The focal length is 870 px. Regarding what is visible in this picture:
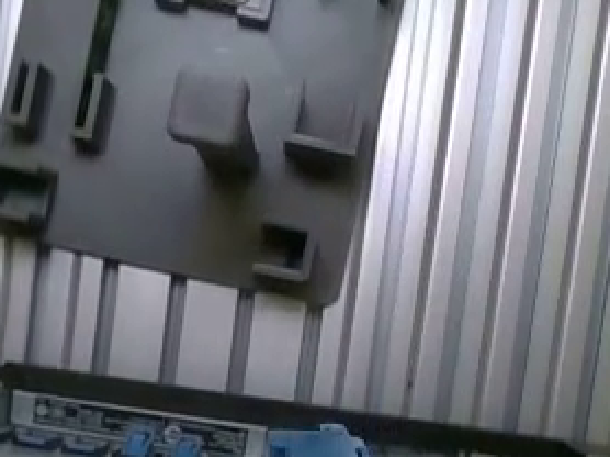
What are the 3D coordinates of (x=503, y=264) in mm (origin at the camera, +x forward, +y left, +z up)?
(501, -112, -22)

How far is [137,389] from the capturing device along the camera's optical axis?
0.47 meters

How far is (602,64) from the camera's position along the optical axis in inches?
20.44

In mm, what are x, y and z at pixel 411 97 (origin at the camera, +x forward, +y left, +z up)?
(511, -60, 72)

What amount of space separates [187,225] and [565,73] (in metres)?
0.23

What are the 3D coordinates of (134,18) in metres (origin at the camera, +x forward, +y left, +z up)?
(0.499, 0.095, 0.115)

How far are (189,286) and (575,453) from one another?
22.8cm

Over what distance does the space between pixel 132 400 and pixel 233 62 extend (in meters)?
0.20

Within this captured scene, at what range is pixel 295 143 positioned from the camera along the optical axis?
45.9cm

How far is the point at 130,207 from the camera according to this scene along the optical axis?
0.49m

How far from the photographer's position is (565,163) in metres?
0.51

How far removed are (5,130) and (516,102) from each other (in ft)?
0.94

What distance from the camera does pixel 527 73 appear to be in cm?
51.6

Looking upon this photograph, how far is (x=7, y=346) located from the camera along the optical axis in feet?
1.58

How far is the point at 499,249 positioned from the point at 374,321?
0.270ft

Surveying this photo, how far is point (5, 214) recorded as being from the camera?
45.2 centimetres

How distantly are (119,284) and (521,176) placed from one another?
236 mm

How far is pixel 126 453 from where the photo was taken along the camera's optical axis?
33.9 centimetres
